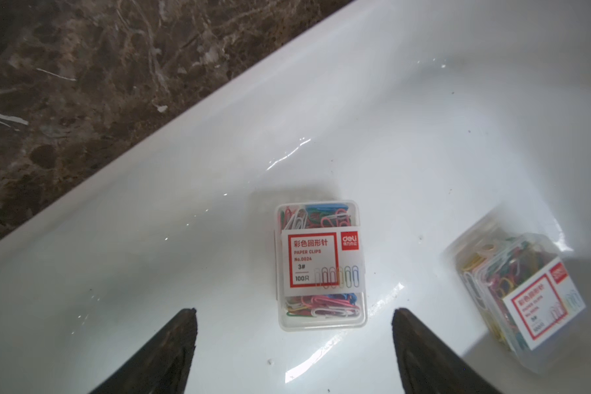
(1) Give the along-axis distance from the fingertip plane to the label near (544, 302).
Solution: 0.031 m or so.
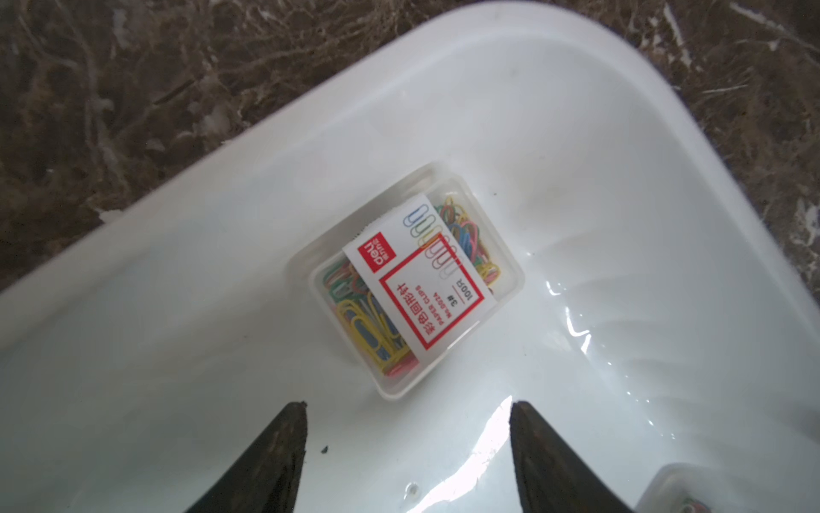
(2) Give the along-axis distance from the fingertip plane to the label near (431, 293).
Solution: 0.023 m or so.
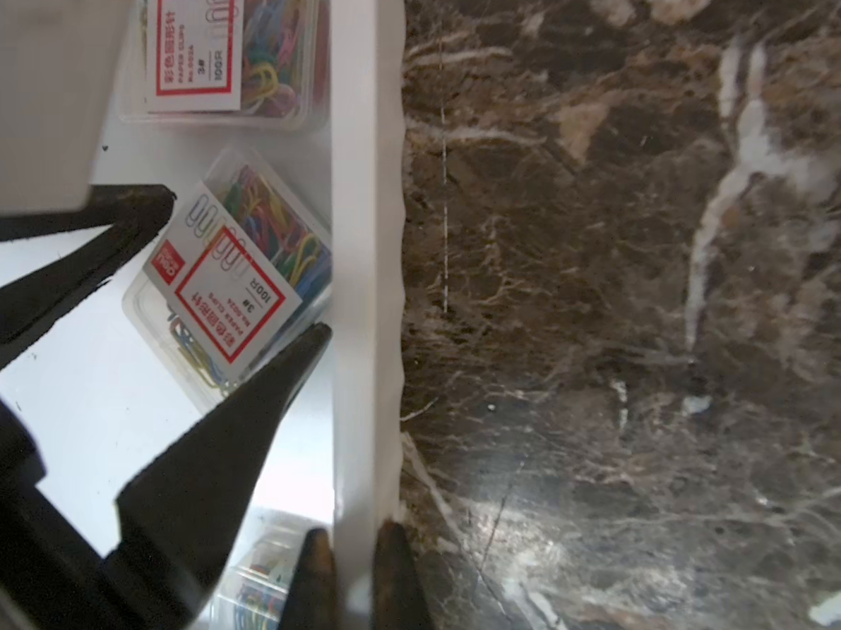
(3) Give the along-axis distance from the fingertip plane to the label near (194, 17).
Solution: 0.096 m or so.
